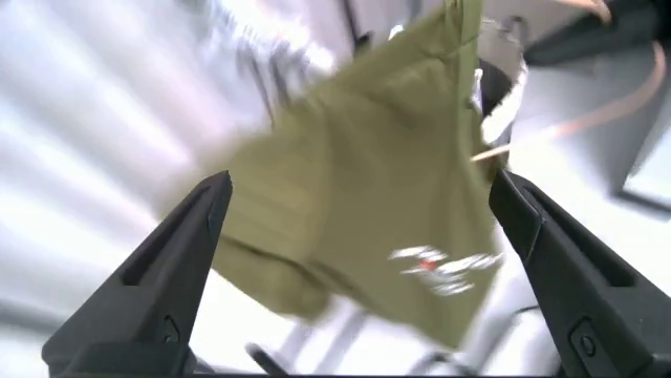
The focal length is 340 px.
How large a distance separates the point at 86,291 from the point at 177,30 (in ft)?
2.939

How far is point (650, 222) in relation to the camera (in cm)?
101.0

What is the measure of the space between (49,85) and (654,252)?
170.2 cm

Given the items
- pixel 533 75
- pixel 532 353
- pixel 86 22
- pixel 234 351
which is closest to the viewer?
pixel 532 353

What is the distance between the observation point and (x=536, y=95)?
139.2 centimetres

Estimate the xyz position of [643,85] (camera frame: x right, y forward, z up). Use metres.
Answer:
(1.165, 1.259, 0.393)

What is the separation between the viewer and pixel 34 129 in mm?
851

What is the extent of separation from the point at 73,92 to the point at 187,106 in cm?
32.8

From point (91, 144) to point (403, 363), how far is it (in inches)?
44.06

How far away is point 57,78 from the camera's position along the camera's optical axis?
2.786 feet

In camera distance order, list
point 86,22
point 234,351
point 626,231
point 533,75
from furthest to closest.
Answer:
point 533,75, point 234,351, point 626,231, point 86,22

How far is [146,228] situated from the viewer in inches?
46.97

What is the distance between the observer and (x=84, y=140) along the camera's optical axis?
94.9cm

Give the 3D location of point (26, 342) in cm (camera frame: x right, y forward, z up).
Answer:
(-93.1, 102.2, -46.4)

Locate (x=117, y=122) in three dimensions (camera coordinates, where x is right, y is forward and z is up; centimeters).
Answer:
(-63.9, 100.1, 20.2)

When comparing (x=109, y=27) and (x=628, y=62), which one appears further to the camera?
(x=628, y=62)

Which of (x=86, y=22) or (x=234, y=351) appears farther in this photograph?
(x=234, y=351)

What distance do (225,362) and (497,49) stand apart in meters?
1.383

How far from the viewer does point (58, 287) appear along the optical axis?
3.410ft

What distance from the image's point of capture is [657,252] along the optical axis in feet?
3.159

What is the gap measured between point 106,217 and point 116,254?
0.499ft

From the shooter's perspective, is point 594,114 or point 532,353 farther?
point 594,114

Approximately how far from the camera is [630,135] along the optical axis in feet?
3.844
